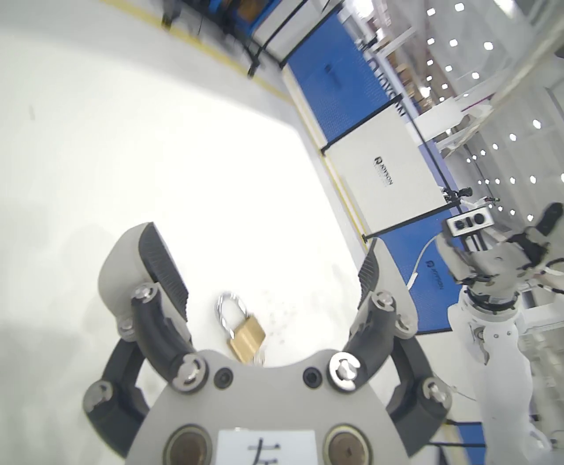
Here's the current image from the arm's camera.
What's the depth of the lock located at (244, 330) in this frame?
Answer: The lock located at (244, 330) sits about 0.238 meters away.
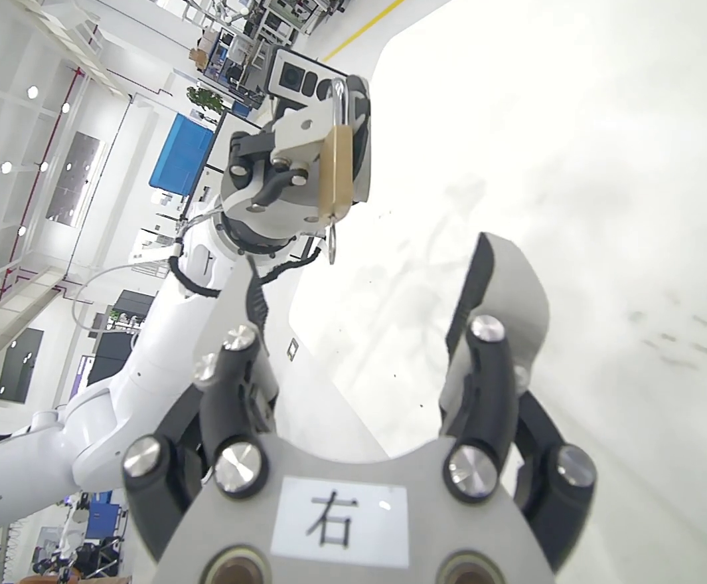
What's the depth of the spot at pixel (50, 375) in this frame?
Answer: The spot at pixel (50, 375) sits about 4.990 meters away.
